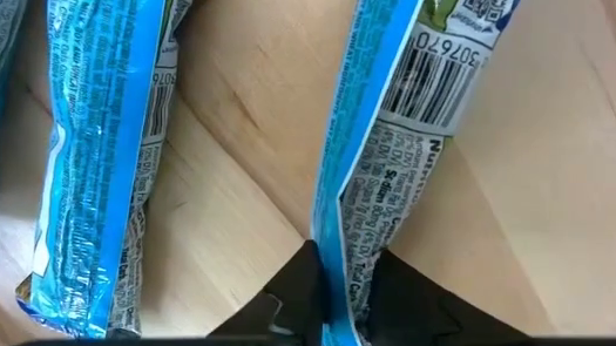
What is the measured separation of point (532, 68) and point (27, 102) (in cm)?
13.9

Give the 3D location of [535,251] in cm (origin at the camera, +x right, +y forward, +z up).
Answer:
(6.8, 11.1, -2.3)

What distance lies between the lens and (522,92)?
9.8 cm

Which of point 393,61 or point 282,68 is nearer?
point 393,61

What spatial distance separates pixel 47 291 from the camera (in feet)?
0.342

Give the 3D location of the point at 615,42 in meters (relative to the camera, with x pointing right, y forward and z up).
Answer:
(0.075, 0.093, 0.032)

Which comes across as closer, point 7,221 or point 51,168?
point 51,168

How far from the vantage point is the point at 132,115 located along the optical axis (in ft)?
0.292

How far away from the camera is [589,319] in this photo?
4.59 inches

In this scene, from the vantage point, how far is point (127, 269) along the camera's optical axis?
0.348 feet

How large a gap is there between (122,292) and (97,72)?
0.062 metres

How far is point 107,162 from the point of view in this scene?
0.092 meters

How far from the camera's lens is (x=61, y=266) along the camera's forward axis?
0.100 meters

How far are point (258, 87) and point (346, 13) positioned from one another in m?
0.030

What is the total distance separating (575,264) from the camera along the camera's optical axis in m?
0.111

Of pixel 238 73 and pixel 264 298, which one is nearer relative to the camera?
pixel 264 298

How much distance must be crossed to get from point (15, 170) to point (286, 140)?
0.282 feet

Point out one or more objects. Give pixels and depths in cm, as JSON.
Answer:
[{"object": "blue granola bar", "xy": [400, 129], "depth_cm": 7.9}]
